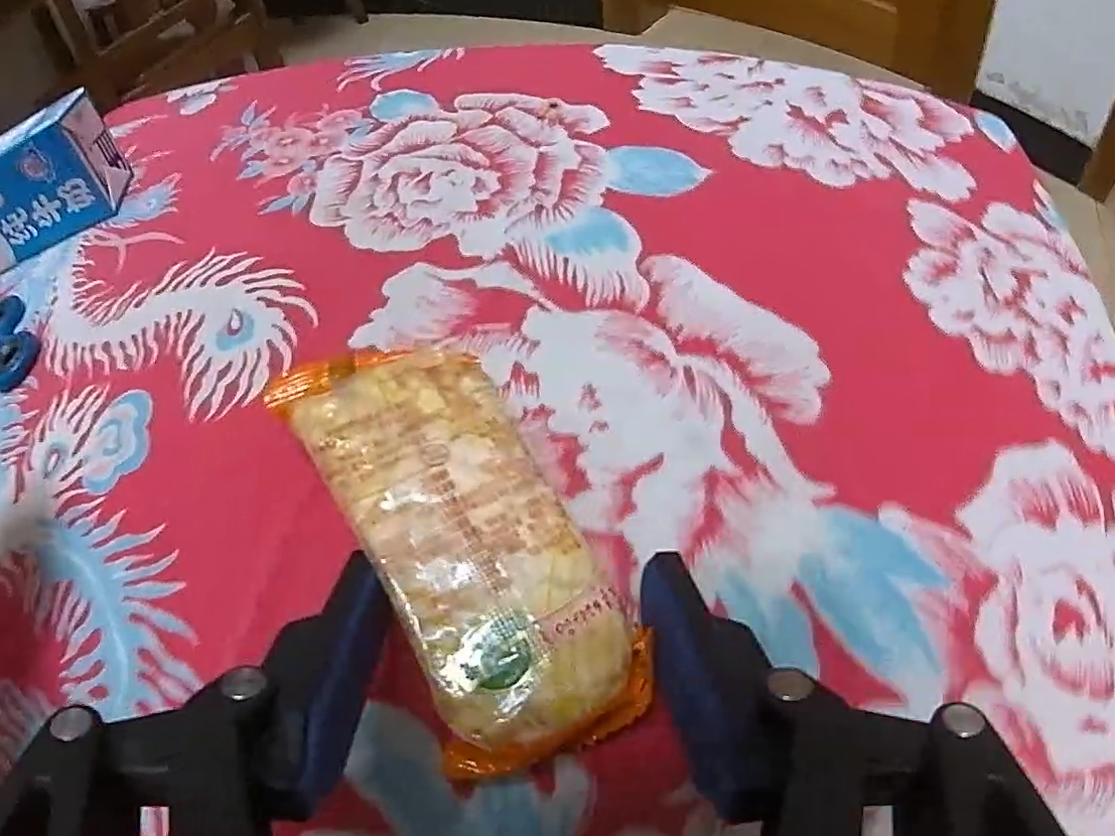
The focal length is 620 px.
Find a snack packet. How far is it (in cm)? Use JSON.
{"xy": [536, 663], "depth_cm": 10.4}
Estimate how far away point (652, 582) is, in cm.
11.5
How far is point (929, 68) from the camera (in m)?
1.175
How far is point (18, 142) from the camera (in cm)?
20.6
